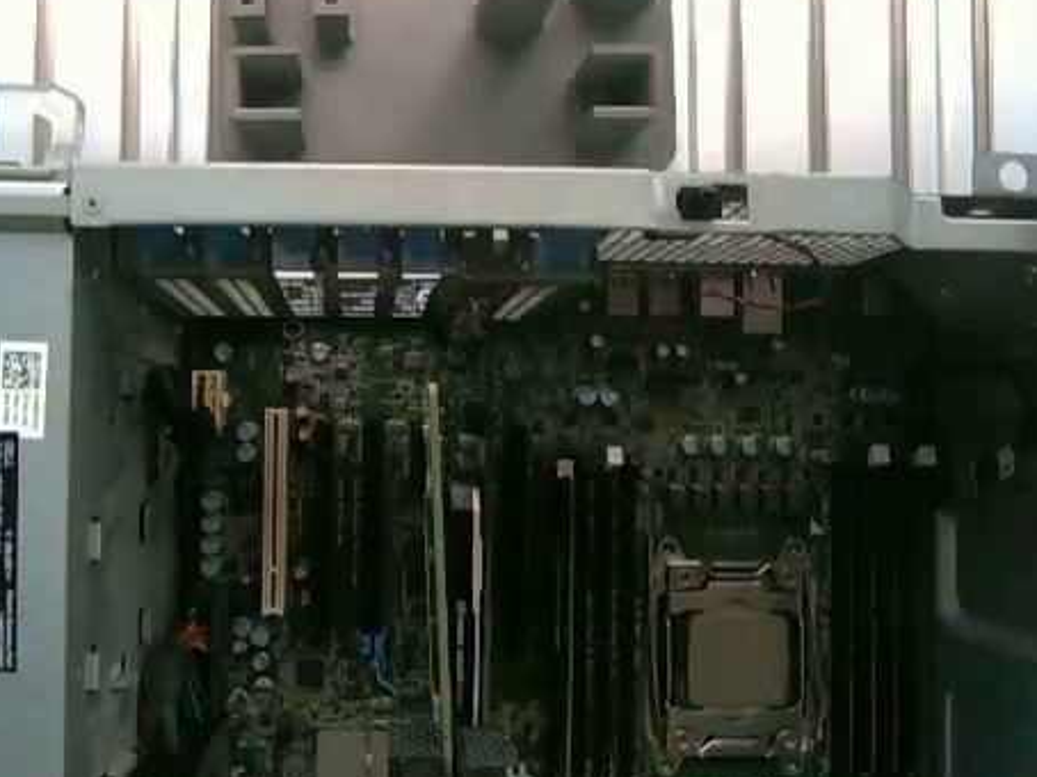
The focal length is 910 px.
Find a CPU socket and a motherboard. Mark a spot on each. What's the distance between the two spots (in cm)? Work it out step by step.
CPU socket: pixel (736, 679), depth ≈ 38.5 cm
Motherboard: pixel (663, 588), depth ≈ 39.0 cm
Offset in the image plane ≈ 4.9 cm
Depth offset = 39.0 - 38.5 = 0.5 cm
Total distance = sqrt(offset in the image plane^2 + depth offset^2) = sqrt(4.9^2 + 0.5^2) = 4.9 cm
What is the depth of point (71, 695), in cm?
24.7
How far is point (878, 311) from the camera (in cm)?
37.5
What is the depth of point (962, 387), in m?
0.378
